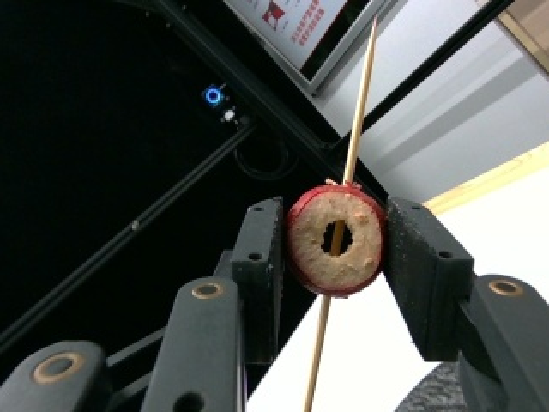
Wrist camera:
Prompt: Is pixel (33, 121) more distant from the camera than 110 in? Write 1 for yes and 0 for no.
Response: 0

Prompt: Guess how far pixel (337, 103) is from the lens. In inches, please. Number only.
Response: 68.8

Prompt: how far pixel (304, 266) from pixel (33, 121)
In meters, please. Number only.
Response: 1.426

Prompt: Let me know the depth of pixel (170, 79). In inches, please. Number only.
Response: 59.7

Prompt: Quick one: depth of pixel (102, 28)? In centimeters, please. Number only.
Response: 143.0

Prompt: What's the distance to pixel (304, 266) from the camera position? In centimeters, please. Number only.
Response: 9.7

